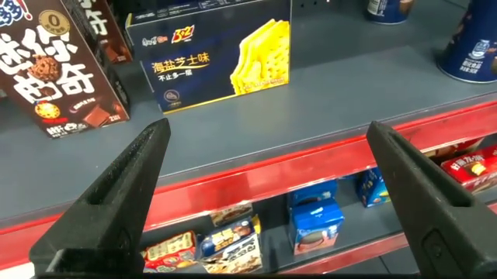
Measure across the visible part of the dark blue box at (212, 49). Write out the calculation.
Physical size ~ 15.7 cm
Endpoints: (142, 64), (290, 33)
Size in pixels = sqrt((290 - 142)**2 + (64 - 33)**2) = 151 px
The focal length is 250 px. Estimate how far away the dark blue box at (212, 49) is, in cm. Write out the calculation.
Depth = focal length * physical size / size in pixels = 250 * 15.7 / 151 = 26.0 cm
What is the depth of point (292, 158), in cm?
24.8
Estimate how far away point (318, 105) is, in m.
0.287
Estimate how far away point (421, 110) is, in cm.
27.0
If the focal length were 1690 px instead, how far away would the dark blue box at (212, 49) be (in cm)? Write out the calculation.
Depth = focal length * physical size / size in pixels = 1690 * 15.7 / 151 = 175.7 cm
